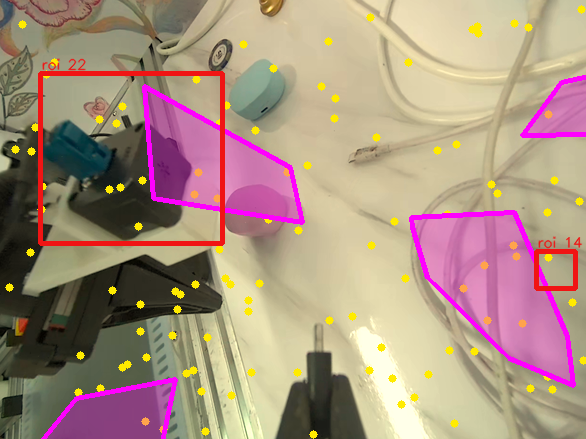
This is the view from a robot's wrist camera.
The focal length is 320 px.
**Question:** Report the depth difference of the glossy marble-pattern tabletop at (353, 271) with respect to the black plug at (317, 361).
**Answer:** 14.4 centimeters

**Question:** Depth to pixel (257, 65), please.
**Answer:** 31.6 centimeters

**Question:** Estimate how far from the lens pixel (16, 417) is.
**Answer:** 54.8 centimeters

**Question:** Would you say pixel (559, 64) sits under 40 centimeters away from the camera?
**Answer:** yes

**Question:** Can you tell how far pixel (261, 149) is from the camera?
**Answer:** 32.0 centimeters

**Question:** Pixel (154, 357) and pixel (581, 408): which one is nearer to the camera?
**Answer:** pixel (581, 408)

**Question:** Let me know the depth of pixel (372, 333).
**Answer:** 21.2 centimeters

